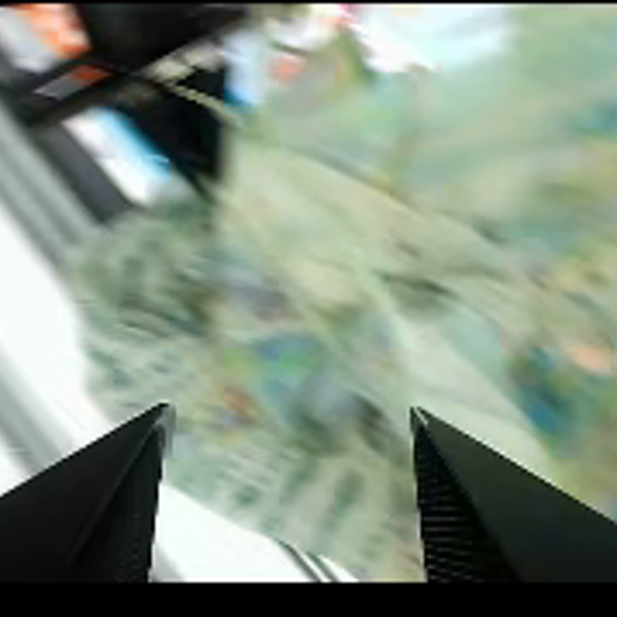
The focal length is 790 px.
[request] I want to know how far the spot at pixel (311, 391) is from the camera.
[reply] 45.8 cm
[request] I need to know which is nearer the camera, the spot at pixel (484, 277) or the spot at pixel (18, 249).
[reply] the spot at pixel (484, 277)
[request] Say the depth of the spot at pixel (180, 311).
[reply] 50.8 cm
[request] Which of the spot at pixel (260, 329) and the spot at pixel (60, 356) is the camera farther from?
[reply] the spot at pixel (60, 356)
[request] What's the camera depth reading for the spot at pixel (246, 301)?
[reply] 45.6 cm
